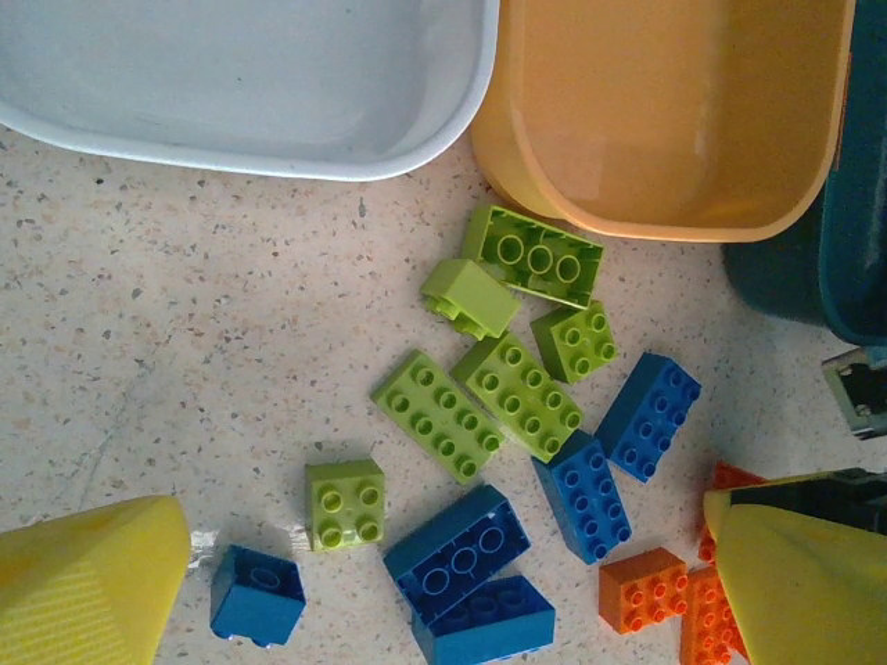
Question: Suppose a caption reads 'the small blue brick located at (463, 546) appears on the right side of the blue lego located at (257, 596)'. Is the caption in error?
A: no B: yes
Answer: A

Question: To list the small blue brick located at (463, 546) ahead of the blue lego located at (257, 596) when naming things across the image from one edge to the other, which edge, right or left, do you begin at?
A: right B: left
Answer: A

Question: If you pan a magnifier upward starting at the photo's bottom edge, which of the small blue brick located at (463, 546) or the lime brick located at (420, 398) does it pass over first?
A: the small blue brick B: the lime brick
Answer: A

